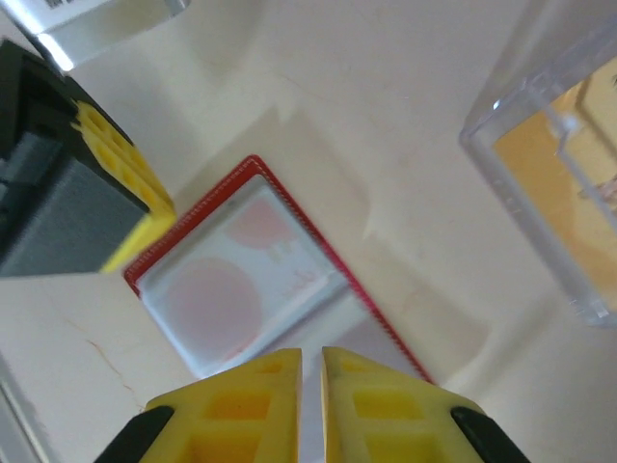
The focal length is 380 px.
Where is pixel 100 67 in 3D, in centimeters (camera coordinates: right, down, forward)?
(-12.0, -9.6, 21.9)

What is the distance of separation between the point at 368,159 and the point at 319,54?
5.9 centimetres

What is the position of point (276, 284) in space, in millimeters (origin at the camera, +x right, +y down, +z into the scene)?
(-15, 26, 185)

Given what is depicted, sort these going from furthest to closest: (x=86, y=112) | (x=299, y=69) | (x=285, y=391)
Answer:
1. (x=299, y=69)
2. (x=86, y=112)
3. (x=285, y=391)

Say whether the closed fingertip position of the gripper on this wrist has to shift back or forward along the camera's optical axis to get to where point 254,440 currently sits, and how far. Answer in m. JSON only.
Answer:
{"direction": "back", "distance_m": 0.037}

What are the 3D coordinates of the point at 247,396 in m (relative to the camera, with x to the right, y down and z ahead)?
(-0.011, 0.031, 0.071)

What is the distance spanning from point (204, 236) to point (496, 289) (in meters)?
0.143

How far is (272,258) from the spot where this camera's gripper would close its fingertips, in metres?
0.095

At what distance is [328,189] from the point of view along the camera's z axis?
0.189m

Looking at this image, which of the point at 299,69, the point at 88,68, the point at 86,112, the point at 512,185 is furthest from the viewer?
the point at 88,68

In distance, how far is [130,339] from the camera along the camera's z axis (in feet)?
0.720

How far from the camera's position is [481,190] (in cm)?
17.2

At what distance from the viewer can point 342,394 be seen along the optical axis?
6.8 centimetres

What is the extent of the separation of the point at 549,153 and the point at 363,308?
0.334ft

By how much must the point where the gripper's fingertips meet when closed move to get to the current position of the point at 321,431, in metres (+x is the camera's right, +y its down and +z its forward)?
(0.006, 0.065, 0.092)

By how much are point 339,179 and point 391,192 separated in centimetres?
2.6

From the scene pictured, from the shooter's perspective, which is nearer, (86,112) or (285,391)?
(285,391)

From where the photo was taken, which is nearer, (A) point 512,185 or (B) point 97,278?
(A) point 512,185

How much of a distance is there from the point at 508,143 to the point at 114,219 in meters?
0.165

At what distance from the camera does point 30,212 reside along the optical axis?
4.94 inches

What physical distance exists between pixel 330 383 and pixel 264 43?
0.178m

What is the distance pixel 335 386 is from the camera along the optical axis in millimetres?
71

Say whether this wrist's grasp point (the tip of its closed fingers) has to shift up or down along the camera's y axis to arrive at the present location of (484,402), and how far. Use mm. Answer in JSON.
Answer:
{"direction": "down", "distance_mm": 46}

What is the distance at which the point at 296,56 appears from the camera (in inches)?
7.54

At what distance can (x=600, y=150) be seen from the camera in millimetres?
133

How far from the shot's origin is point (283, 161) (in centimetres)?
19.4
